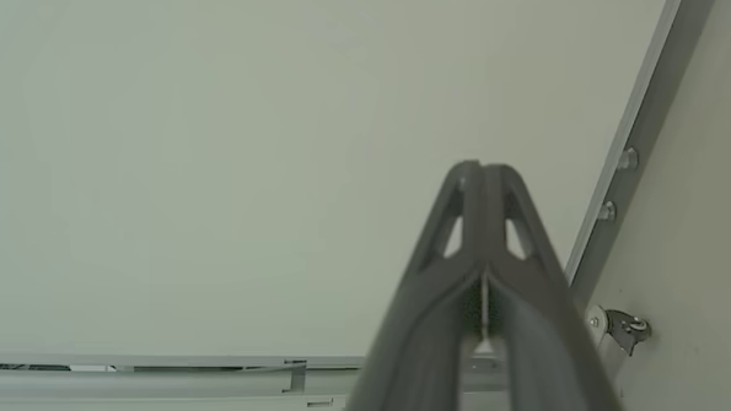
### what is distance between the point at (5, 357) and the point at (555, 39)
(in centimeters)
97.8 centimeters

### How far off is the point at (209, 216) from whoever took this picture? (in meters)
0.892 meters

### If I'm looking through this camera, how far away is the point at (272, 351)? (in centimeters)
105.6 centimeters

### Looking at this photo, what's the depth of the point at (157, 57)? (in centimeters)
75.1 centimeters

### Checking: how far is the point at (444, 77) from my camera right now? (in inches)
30.2 inches

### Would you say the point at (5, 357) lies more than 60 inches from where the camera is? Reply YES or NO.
NO

